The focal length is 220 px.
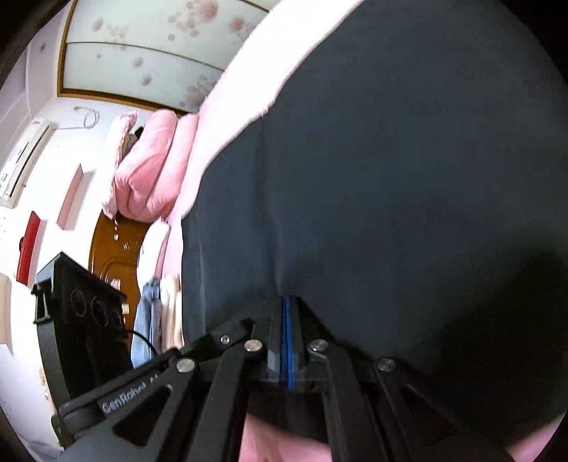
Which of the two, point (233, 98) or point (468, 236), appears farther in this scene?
point (233, 98)

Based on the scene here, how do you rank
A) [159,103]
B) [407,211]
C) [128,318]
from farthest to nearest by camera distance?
[159,103]
[128,318]
[407,211]

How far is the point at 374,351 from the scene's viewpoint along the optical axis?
9.1 centimetres

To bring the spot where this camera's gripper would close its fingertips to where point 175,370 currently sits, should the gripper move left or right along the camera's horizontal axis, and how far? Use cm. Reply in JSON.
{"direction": "left", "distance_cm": 4.0}

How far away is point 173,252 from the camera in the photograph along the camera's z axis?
62.3 cm

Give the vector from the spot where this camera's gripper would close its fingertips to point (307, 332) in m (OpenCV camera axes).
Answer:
(0.009, 0.004, -0.038)

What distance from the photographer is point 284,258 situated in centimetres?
13.4

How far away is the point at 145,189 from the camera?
0.946m

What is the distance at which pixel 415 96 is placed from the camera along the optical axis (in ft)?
0.283

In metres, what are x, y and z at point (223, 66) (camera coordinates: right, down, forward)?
(-0.525, -1.501, 1.346)

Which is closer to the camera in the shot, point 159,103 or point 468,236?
point 468,236

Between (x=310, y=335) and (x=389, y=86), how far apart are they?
14.8cm

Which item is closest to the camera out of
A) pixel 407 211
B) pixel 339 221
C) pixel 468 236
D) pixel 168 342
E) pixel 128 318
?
pixel 468 236

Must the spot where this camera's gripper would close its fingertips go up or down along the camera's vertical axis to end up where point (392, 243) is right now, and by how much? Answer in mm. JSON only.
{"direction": "up", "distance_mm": 36}

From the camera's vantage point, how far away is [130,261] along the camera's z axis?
109.2 cm

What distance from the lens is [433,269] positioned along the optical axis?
0.258ft

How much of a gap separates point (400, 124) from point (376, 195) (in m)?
0.045

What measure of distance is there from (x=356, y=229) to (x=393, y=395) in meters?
0.080

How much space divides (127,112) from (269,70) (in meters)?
2.072

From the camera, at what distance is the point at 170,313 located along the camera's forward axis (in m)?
0.451

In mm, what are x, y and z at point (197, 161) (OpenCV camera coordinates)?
(-277, -259, 617)

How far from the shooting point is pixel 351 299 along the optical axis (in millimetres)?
105

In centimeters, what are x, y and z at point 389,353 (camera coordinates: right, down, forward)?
(5.0, 5.3, 8.6)

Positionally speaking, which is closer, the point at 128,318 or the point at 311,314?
the point at 311,314

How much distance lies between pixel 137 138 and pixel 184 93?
37.46 inches

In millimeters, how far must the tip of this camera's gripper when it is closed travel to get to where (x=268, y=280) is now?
20

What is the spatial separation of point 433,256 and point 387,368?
0.051 metres
